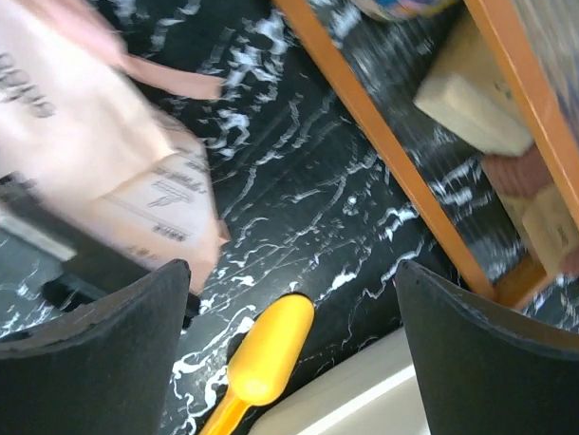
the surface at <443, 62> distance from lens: 324 millimetres.
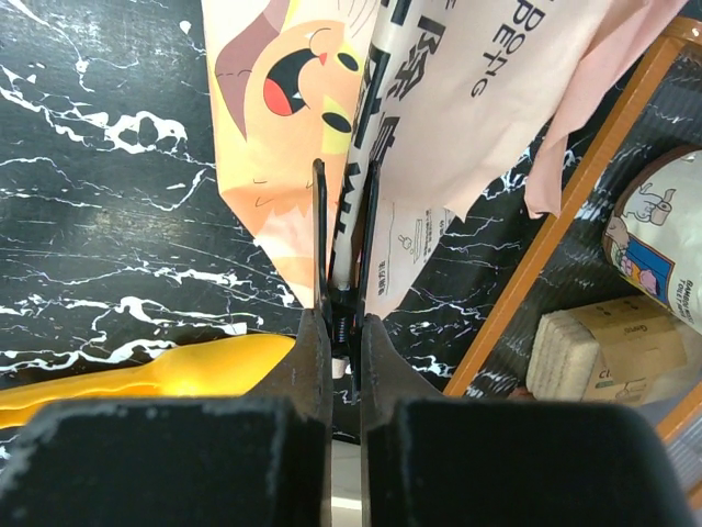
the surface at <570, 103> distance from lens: 169 millimetres.
